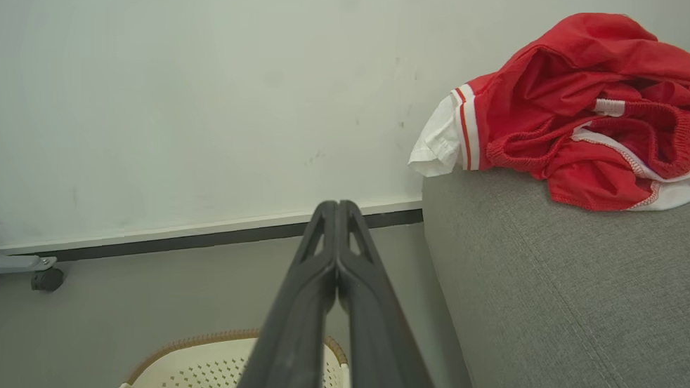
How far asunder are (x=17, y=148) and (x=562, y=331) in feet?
3.312

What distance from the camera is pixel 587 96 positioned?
0.903 feet

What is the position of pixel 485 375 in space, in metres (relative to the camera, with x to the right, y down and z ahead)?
(0.143, 0.185, 0.332)

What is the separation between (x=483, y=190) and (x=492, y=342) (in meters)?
0.158

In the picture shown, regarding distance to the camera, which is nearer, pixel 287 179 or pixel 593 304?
pixel 593 304

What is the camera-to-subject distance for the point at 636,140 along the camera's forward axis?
0.930 ft

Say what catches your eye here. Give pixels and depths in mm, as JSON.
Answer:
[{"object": "seat", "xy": [603, 315], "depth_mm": 221}]

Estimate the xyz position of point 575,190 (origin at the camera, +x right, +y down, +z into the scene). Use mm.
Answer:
(195, -3, 278)

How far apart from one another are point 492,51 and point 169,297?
81.7cm

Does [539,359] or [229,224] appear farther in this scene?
[229,224]

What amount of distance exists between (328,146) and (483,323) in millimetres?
466

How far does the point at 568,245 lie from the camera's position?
266 millimetres

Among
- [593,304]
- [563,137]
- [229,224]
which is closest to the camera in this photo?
[593,304]

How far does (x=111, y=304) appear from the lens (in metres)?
0.737

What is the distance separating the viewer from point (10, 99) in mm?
654

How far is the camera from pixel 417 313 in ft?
1.974

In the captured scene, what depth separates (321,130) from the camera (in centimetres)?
68.1

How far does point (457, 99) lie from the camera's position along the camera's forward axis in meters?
0.333
